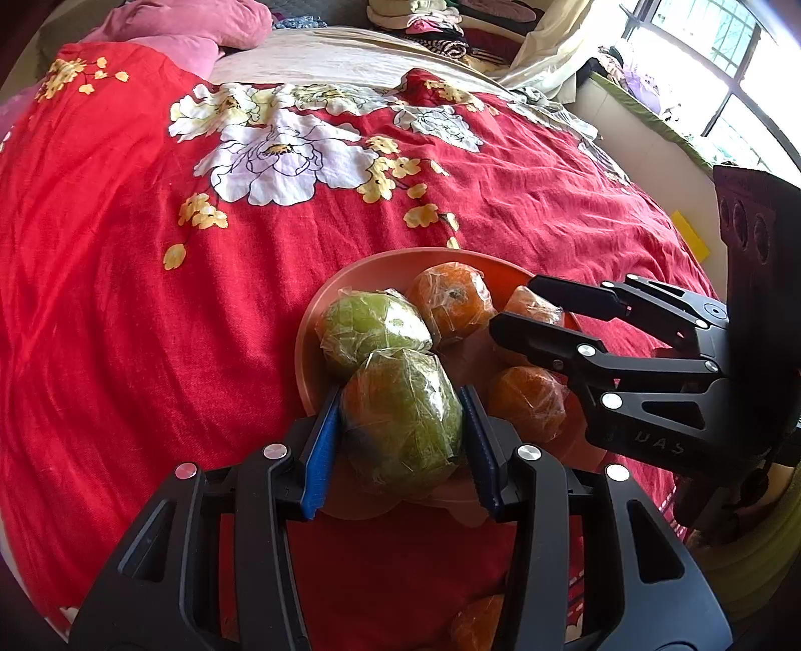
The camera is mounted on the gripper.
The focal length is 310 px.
[INFO] the green fruit at <401, 410>_width: 4.1 cm
[INFO] depth to the green fruit at <401, 410>: 9.8 cm
